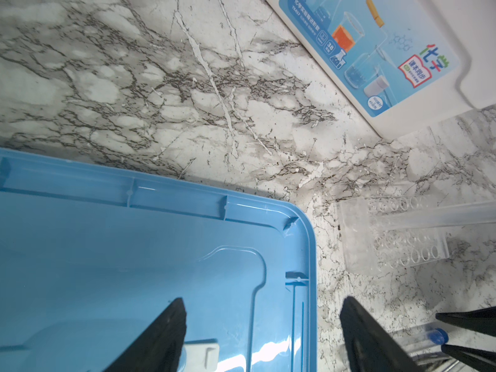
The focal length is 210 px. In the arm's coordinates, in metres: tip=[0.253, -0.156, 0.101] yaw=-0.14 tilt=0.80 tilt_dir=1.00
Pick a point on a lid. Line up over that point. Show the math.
Lid: pixel (87, 243)
Where the gripper would land: (217, 281)
Gap right in the image ≈ -0.093 m
Gap up in the image ≈ 0.029 m
Image right, in the arm's axes = (cos(yaw), sin(yaw)) = (cos(-0.14), sin(-0.14)) = (0.990, -0.140)
Image up, in the arm's axes = (-sin(yaw), cos(yaw)) = (0.140, 0.990)
Move = gap right · image right + gap up · image up = -0.093 · (0.990, -0.140) + 0.029 · (0.140, 0.990) = (-0.088, 0.042) m
Goal = tip + move = (0.253, -0.156) + (-0.088, 0.042) = (0.165, -0.114) m
Distance to move = √((-0.088)² + 0.042²) = 0.098 m
Lined up to begin with (within 0.02 m)? 0.098 ≥ 0.02, so no
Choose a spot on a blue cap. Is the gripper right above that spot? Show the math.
Blue cap: pixel (439, 336)
Where the gripper would land: (217, 281)
Gap right in the image ≈ 0.292 m
Gap up in the image ≈ -0.081 m
Image right, in the arm's axes = (cos(yaw), sin(yaw)) = (cos(-0.14), sin(-0.14)) = (0.990, -0.140)
Image up, in the arm's axes = (-sin(yaw), cos(yaw)) = (0.140, 0.990)
Move = gap right · image right + gap up · image up = 0.292 · (0.990, -0.140) + (-0.081) · (0.140, 0.990) = (0.278, -0.121) m
Goal = tip + move = (0.253, -0.156) + (0.278, -0.121) = (0.531, -0.277) m
Distance to move = √(0.278² + (-0.121)²) = 0.303 m
Lined up (within 0.02 m)? 0.303 ≥ 0.02, so no
